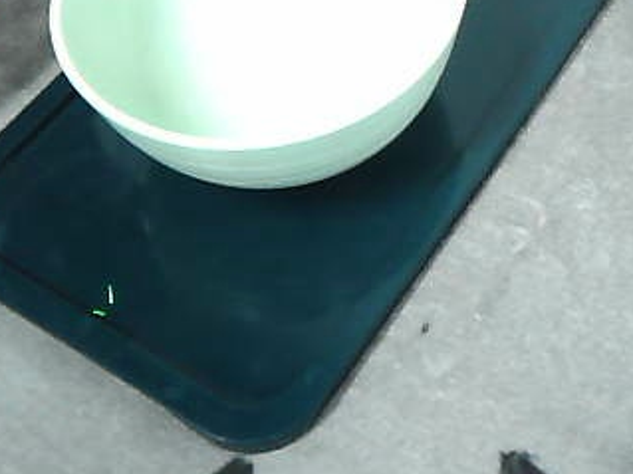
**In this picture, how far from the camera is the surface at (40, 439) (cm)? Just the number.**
28.9

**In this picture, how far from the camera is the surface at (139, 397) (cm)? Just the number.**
29.2

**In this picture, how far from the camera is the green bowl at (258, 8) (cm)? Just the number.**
34.4

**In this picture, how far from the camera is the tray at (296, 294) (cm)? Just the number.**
30.0

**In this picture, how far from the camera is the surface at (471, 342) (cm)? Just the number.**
28.8

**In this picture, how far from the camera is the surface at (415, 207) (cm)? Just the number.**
31.2

